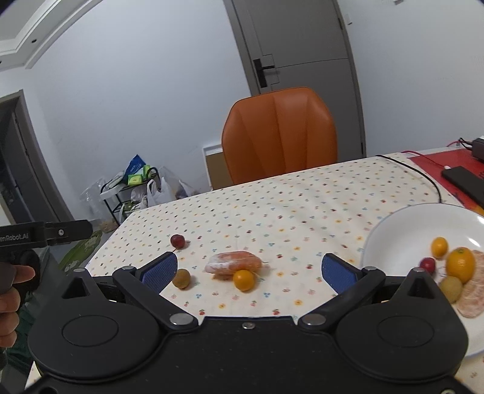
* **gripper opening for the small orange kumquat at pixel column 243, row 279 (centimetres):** 2.7
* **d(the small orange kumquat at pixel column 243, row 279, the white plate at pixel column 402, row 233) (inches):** 7.9
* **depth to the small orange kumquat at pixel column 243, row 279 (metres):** 0.251
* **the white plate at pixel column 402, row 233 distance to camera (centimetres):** 22.6
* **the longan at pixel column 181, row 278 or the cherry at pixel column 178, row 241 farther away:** cherry
